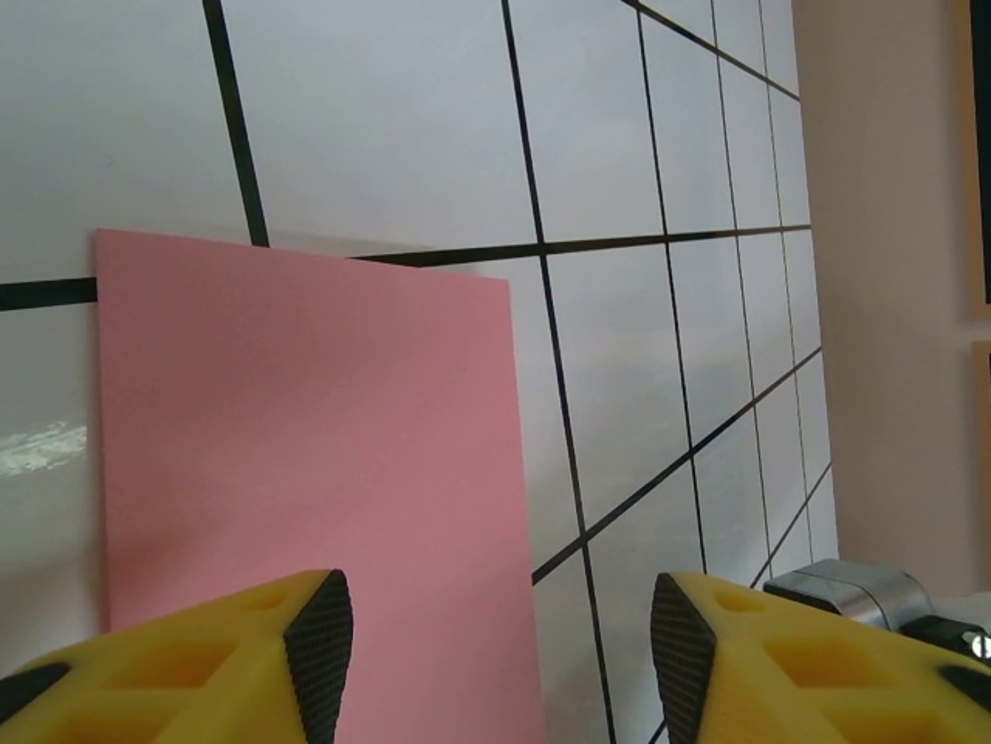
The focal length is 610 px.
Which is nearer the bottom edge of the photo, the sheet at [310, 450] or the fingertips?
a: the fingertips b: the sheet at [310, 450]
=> a
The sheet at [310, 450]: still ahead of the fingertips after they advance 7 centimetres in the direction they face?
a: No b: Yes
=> a
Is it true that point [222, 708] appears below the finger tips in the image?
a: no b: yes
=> b
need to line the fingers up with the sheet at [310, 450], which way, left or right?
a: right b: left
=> b
